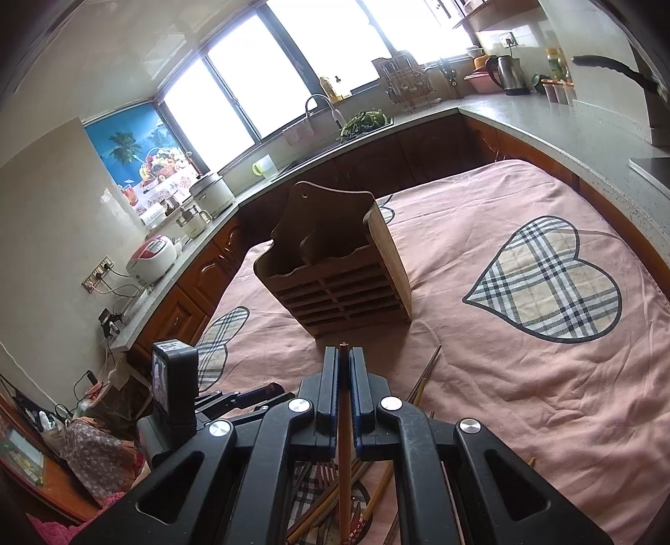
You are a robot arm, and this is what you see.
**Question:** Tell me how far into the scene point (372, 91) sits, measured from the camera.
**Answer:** Approx. 135 centimeters.

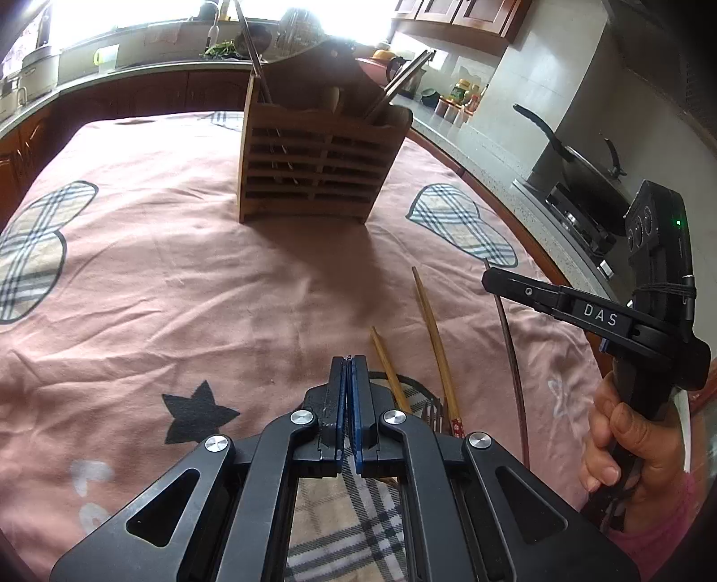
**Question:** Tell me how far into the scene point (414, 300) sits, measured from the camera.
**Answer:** Approx. 24 centimeters.

